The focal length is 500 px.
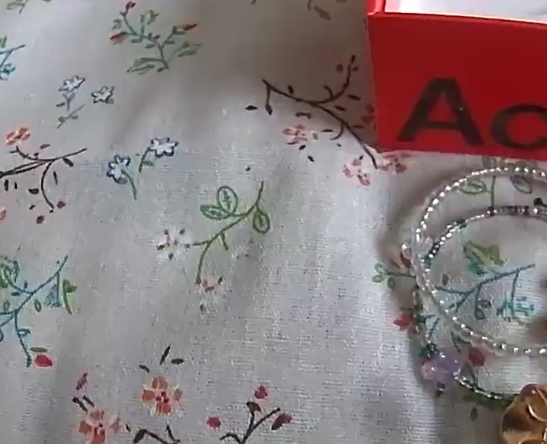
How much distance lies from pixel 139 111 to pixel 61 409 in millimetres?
103

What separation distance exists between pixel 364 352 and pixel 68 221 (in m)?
0.10

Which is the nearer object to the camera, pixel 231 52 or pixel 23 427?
pixel 23 427

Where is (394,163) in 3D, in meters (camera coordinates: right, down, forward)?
(0.038, -0.019, 0.183)

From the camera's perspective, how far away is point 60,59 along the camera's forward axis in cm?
22.5

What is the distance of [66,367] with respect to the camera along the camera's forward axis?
156 mm

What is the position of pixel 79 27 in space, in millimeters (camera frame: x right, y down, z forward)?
(-83, -84, 234)

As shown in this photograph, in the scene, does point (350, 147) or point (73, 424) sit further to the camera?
point (350, 147)

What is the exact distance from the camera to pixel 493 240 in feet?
0.54

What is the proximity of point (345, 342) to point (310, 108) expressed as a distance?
0.267 ft

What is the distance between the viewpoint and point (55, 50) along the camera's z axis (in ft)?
0.75

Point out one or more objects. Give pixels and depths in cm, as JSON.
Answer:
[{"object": "floral bed", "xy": [70, 231], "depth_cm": 17.9}]

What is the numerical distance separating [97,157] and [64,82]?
4.7 cm

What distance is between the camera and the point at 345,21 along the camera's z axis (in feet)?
0.70

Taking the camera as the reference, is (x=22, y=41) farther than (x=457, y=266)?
Yes

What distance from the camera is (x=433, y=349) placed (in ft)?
0.49

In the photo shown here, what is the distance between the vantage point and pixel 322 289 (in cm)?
16.2

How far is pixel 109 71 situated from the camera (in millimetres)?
216
